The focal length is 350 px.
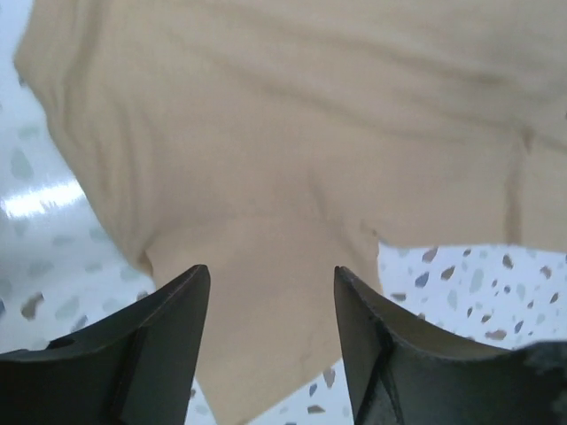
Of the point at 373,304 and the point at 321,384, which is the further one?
the point at 321,384

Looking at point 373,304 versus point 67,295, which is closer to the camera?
point 373,304

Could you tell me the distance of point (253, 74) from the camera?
281 mm

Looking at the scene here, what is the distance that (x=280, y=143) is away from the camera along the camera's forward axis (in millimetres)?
292

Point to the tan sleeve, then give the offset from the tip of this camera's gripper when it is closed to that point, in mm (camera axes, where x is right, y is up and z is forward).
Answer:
(267, 293), offset (-11, -43, 148)

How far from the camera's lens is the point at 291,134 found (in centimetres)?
29.5

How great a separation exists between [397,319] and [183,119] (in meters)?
0.232

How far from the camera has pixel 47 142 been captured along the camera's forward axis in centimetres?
24.0

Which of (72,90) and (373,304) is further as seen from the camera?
(72,90)

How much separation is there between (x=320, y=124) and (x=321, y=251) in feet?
0.369

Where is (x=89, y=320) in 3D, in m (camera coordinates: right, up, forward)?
(-0.149, -0.079, 0.256)

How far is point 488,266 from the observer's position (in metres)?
0.371

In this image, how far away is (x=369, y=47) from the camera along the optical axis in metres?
0.312

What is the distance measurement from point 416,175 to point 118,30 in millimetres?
281

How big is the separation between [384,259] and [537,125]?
24.0cm

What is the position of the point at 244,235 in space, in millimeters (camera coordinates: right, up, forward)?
(-37, -16, 287)

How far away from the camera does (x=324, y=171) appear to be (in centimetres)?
30.6

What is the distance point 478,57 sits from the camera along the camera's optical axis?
1.150 feet
